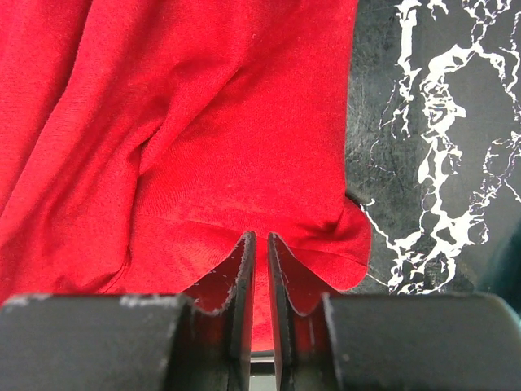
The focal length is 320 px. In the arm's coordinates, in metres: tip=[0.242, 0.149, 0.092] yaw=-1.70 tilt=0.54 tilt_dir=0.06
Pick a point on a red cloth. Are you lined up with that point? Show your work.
Red cloth: pixel (168, 128)
Spot straight below the gripper: (272, 193)
Gap right in the picture ≈ -0.059 m
Gap up in the picture ≈ 0.046 m
Picture right, in the arm's axes = (cos(yaw), sin(yaw)) = (cos(-1.70), sin(-1.70)) = (-0.129, -0.992)
Picture up, in the arm's axes = (-sin(yaw), cos(yaw)) = (0.992, -0.129)
Move = gap right × picture right + gap up × picture up = -0.059 × (-0.129, -0.992) + 0.046 × (0.992, -0.129) = (0.053, 0.053) m
Goal = tip + move = (0.242, 0.149) + (0.053, 0.053) = (0.295, 0.202) m
Length of the move = √(0.053² + 0.053²) = 0.075 m
Lined up (within 0.02 m)? 0.075 ≥ 0.02, so no
